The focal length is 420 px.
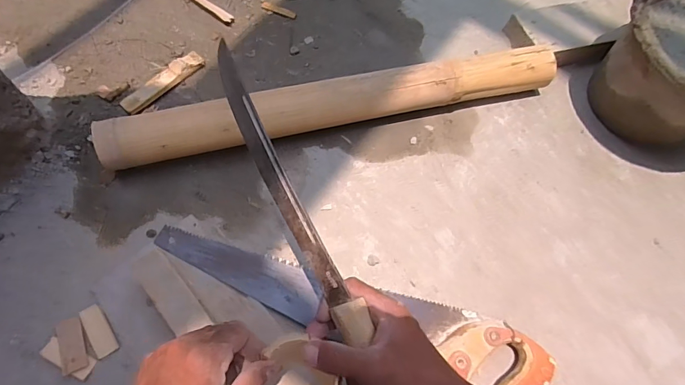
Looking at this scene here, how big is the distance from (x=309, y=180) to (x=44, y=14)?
0.547 m

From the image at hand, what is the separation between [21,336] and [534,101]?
79.1 centimetres

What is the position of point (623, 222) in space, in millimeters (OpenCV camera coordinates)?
(395, 41, 643)

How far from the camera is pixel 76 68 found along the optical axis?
0.602 meters

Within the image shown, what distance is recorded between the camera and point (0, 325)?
0.450m

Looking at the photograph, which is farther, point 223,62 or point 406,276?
point 406,276

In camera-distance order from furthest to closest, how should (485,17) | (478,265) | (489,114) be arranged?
(485,17) > (489,114) > (478,265)

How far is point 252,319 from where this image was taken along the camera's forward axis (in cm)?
50.0

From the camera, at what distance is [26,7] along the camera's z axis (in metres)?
0.656

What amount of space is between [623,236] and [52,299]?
2.496 feet

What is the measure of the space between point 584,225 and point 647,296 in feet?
0.371

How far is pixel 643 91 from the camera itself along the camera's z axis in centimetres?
59.8

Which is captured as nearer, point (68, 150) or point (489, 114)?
point (68, 150)

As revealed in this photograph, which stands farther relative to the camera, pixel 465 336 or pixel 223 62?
pixel 465 336

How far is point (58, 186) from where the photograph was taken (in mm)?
527

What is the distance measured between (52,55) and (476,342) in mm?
739

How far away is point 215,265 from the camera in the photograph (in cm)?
51.4

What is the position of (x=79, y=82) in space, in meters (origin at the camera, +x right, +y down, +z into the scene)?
(-0.407, -0.170, 0.595)

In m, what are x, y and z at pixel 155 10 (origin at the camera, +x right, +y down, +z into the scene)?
(-0.322, -0.313, 0.671)

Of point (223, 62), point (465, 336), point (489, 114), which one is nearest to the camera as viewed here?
point (223, 62)

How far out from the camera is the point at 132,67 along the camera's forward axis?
0.622 m

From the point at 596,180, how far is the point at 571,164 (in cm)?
4.1

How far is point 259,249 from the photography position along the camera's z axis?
0.538 metres
